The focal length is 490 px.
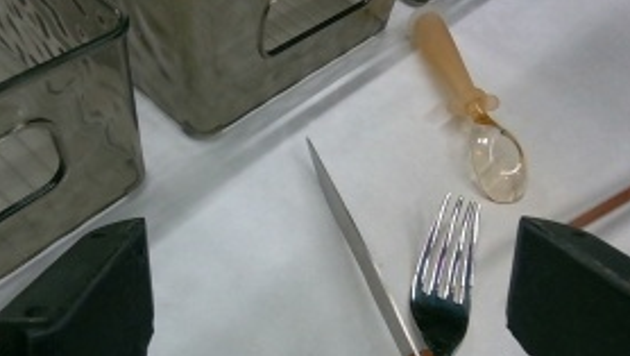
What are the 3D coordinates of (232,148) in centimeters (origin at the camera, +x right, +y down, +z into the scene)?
(-3.8, -1.3, 22.5)

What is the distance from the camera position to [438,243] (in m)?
0.212

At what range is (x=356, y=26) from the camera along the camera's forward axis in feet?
0.882

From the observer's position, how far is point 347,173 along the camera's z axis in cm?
22.8

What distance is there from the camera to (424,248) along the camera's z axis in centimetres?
20.9

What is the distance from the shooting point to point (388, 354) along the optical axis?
6.96 inches

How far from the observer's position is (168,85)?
211 mm

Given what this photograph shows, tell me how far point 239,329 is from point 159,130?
0.103 metres

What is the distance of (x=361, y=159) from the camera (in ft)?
0.771

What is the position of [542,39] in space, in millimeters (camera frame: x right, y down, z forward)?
(147, -89, 330)

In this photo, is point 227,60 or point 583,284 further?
point 227,60

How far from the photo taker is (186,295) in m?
0.177

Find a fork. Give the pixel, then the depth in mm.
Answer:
(443,273), 202 mm

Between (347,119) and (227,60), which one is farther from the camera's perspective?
(347,119)

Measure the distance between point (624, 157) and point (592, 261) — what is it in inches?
8.91

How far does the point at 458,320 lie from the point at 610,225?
10.2cm

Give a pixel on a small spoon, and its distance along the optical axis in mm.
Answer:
(479, 128), 259 mm

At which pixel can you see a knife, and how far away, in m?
(368,273), 0.191 m

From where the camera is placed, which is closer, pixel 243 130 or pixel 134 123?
pixel 134 123

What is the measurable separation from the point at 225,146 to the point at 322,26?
0.249 feet
